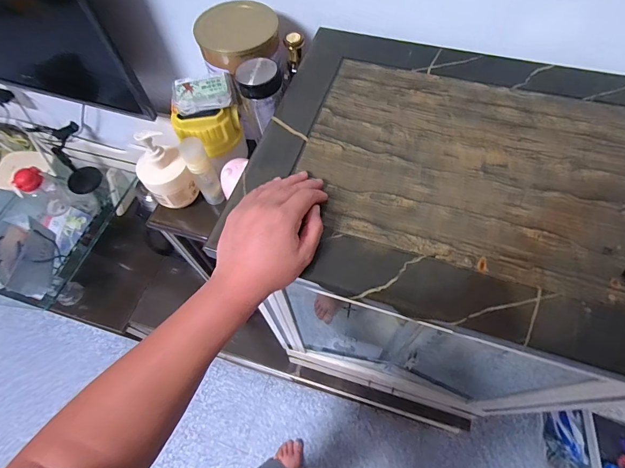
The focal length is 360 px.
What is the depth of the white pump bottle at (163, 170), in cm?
54.9
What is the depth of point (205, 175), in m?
0.547
